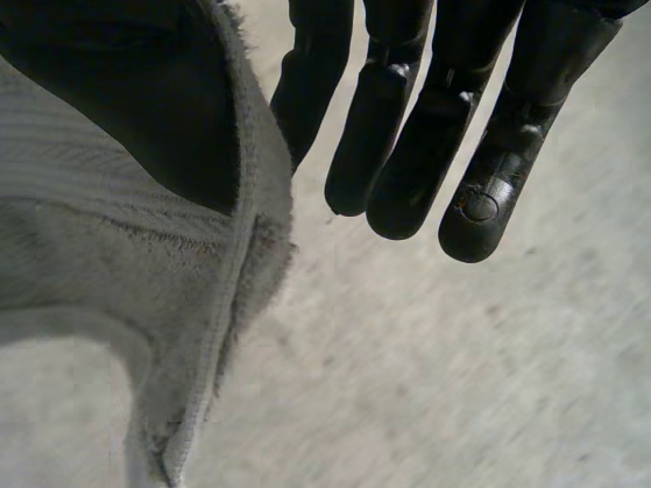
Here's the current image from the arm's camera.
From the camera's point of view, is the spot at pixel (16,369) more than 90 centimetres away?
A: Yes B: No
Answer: B: No
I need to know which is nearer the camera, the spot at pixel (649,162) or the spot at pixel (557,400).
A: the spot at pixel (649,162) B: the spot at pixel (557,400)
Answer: B: the spot at pixel (557,400)
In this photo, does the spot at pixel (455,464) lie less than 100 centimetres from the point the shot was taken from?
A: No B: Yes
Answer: B: Yes
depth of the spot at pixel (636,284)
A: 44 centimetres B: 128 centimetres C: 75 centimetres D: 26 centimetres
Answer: C: 75 centimetres
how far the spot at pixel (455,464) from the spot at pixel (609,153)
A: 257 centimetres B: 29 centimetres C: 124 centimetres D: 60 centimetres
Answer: D: 60 centimetres
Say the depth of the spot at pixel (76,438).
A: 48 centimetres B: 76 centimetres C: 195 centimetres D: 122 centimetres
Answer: A: 48 centimetres
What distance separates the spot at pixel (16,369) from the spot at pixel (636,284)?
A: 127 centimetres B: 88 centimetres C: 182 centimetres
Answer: B: 88 centimetres
